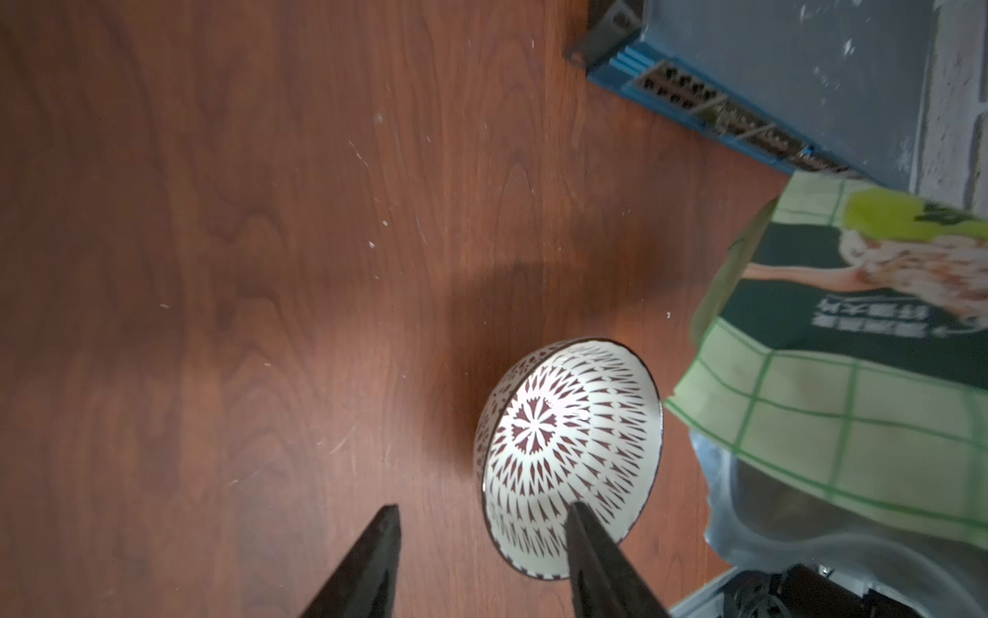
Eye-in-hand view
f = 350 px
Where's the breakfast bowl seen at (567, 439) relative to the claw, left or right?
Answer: right
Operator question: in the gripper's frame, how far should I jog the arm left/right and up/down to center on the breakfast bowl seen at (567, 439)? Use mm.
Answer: 51 millimetres to the right; 73 millimetres down
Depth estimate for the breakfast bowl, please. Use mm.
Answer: about 217 millimetres
